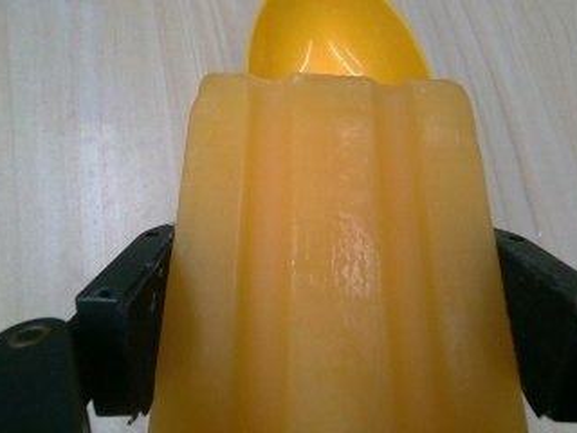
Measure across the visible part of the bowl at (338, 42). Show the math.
Physical size ~ 7.1 cm
Edge pixels: (249, 41), (415, 41)
Apparent size = 415 - 249 = 166 px
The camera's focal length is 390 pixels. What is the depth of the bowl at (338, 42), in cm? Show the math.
Depth = focal length * physical size / apparent size = 390 * 7.1 / 166 = 16.7 cm
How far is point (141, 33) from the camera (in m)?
0.227
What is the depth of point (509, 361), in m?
0.074
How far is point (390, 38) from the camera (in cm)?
17.0
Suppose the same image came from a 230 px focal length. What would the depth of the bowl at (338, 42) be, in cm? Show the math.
Depth = focal length * physical size / apparent size = 230 * 7.1 / 166 = 9.8 cm
